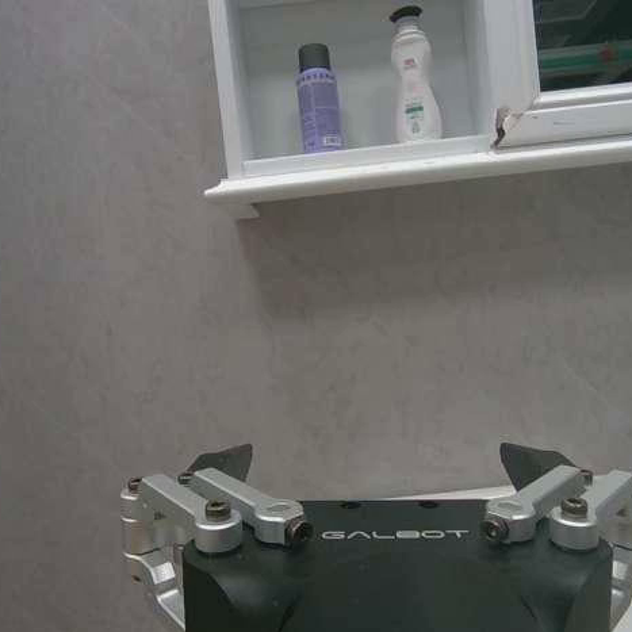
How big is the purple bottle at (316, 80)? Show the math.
Real span ≈ 10.7 cm
Edges: (312, 43), (324, 151)
Span in pixels = √((324 − 312)² + (151 − 43)²) = 109 px
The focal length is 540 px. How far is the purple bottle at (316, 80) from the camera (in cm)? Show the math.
Distance = focal length × real span / span in pixels = 540 × 10.7 / 109 = 53.0 cm
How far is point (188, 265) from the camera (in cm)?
66.0
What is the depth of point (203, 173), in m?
0.653
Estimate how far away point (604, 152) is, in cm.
52.4
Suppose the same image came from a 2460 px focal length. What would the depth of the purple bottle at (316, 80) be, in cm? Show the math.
Distance = focal length × real span / span in pixels = 2460 × 10.7 / 109 = 241.5 cm
